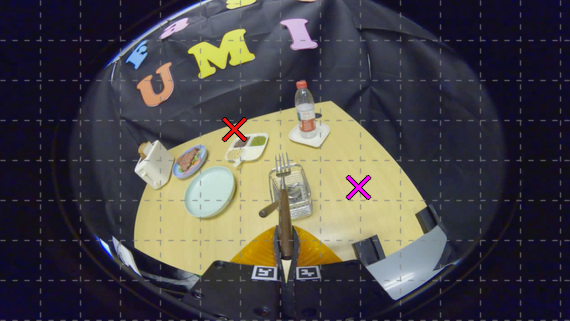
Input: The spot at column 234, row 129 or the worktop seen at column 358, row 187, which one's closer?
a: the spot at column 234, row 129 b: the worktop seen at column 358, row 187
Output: b
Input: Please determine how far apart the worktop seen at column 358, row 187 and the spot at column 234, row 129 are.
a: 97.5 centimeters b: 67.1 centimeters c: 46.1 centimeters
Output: b
